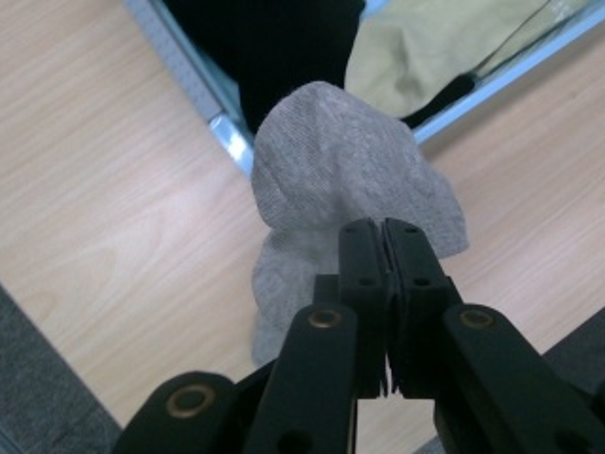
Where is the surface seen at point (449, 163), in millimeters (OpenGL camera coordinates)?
(106, 46, -287)

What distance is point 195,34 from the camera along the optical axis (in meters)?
0.257

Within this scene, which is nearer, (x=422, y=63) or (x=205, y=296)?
(x=422, y=63)

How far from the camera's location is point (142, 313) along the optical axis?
11.29 inches

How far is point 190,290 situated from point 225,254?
35 mm

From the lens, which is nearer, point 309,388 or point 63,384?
point 309,388

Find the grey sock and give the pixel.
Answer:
(345, 190)

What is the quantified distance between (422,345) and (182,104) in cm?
24.9

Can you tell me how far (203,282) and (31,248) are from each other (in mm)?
113

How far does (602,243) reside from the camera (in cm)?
29.5

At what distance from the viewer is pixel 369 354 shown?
0.266 feet

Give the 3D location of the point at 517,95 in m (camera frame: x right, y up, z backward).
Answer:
(0.157, 0.096, -0.285)

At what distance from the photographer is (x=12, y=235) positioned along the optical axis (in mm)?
282

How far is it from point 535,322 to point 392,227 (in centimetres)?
25.6

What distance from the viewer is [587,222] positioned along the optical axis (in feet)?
0.963

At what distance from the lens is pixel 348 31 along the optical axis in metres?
0.272

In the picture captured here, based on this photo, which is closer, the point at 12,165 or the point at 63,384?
the point at 12,165

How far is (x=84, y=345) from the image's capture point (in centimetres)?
28.7
